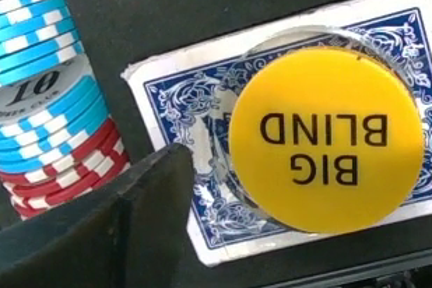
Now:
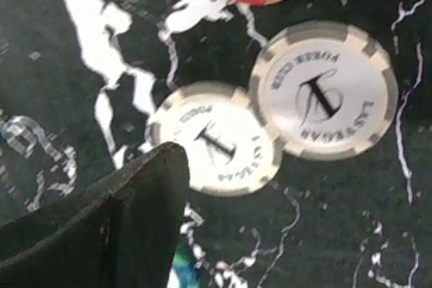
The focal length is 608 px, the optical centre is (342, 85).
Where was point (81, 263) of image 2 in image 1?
on the gripper
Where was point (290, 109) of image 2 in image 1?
out of view
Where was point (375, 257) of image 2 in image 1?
out of view
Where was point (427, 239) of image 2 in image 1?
out of view
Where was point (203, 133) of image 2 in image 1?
out of view
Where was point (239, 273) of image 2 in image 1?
out of view
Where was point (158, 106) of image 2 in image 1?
out of view
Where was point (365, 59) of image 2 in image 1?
out of view
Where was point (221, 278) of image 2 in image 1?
out of view
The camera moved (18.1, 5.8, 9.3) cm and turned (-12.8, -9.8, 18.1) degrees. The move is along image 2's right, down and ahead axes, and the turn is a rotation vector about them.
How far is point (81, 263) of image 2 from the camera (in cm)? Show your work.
Match in image 1: it moves with the camera, so can't triangulate
Estimated depth ≈ 9.0 cm
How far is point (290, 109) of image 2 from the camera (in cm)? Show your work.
Match in image 1: out of view, so can't triangulate
Estimated depth ≈ 16.8 cm
